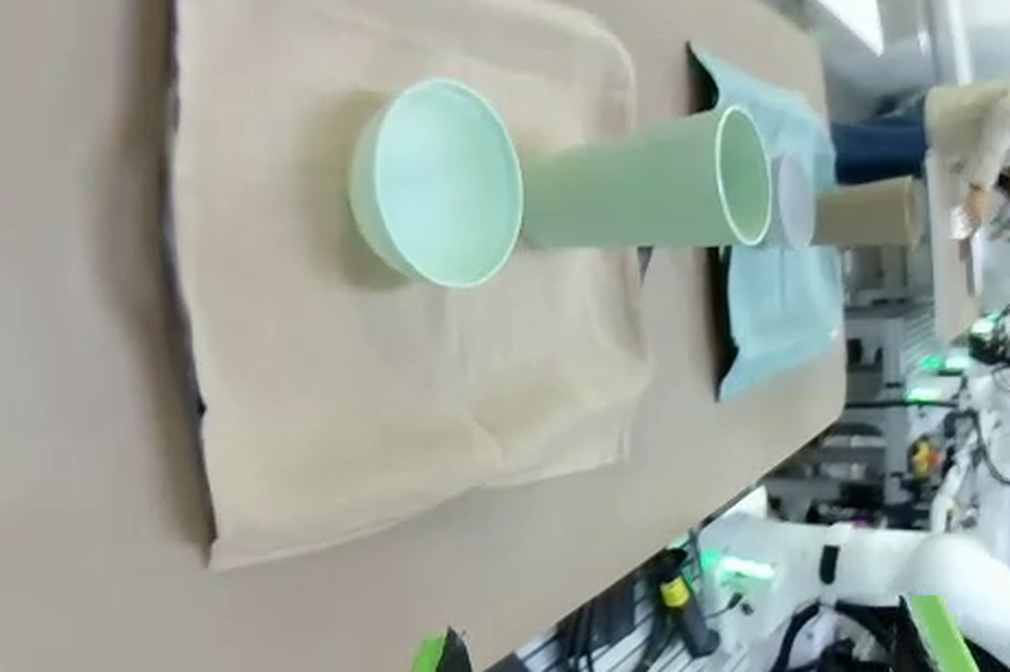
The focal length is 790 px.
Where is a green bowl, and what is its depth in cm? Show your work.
Position in the image: (439, 184)
Endpoints: (435, 77), (435, 283)
Span in the image = 283 - 77 = 206 px
True span ≈ 12.1 cm
Distance from the camera = focal length × true span / span in the image = 790 × 12.1 / 206 = 46.4 cm
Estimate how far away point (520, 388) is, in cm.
56.6
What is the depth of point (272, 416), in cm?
39.3
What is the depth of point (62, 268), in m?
0.29
